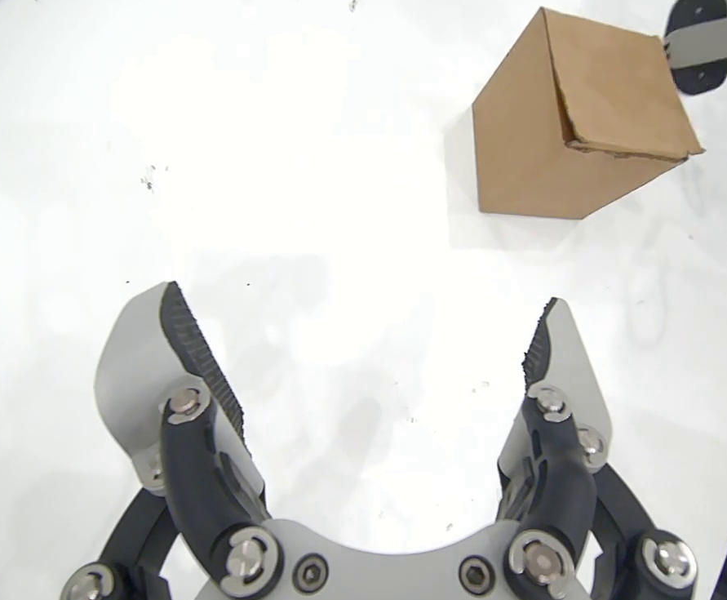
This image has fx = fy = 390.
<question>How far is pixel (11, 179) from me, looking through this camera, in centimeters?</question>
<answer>20.0</answer>
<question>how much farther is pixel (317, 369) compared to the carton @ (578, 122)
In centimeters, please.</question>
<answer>4.2</answer>
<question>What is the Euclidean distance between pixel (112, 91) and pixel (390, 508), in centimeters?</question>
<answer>27.5</answer>
